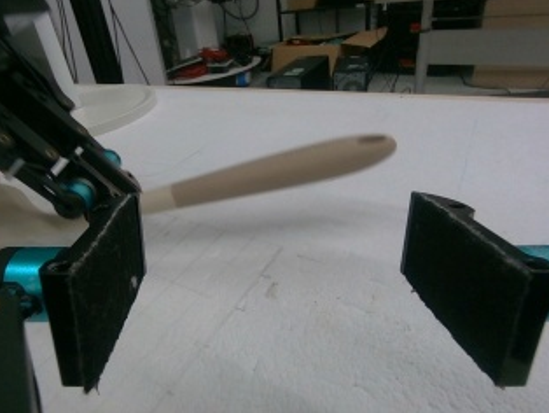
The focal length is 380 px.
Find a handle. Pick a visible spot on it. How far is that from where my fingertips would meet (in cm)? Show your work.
Where the fingertips would meet: at (264, 224), depth: about 11.2 cm
Handle: at (320, 161), depth: about 19.4 cm
Ahead = object depth - fingertip depth = 19.4 - 11.2 = 8.2 cm
Right of the fingertips: about 3.5 cm
Down from the fingertips: about -2.7 cm
Straight-line distance = sqrt(ahead^2 + right^2 + down^2) = sqrt(8.2^2 + 3.5^2 + (-2.7)^2) = 9.3 cm
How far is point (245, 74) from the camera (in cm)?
309.5
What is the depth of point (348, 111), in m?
0.367
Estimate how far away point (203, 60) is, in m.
3.088
